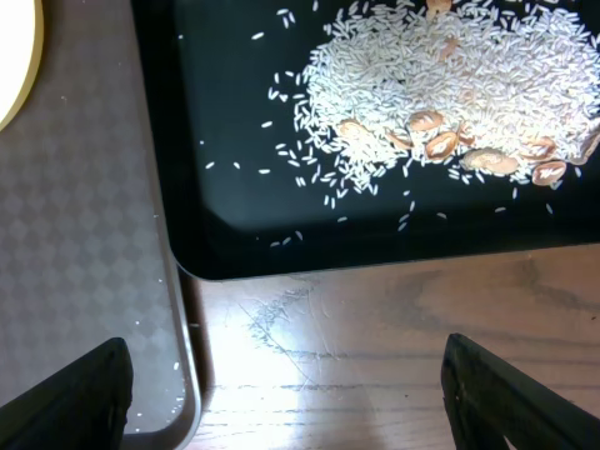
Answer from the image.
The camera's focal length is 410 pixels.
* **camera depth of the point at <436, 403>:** 10.6 inches.
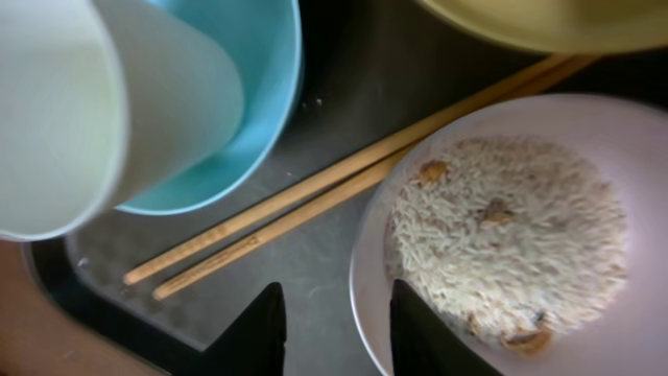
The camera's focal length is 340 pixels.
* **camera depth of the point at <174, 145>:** 3.8 inches.
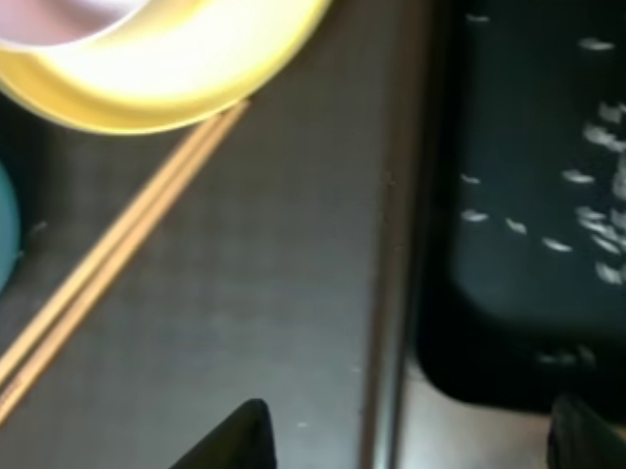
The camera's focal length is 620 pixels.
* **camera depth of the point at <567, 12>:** 9.1 inches.
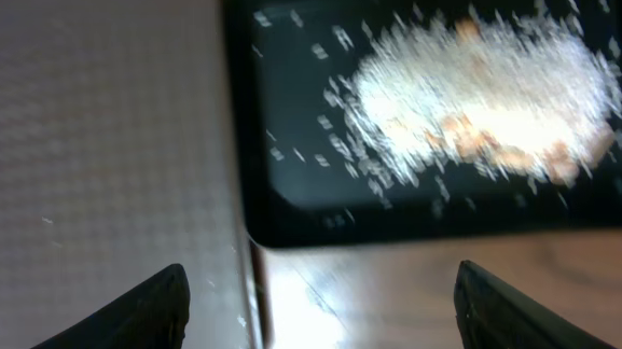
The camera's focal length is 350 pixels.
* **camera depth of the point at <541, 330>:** 2.4 inches.
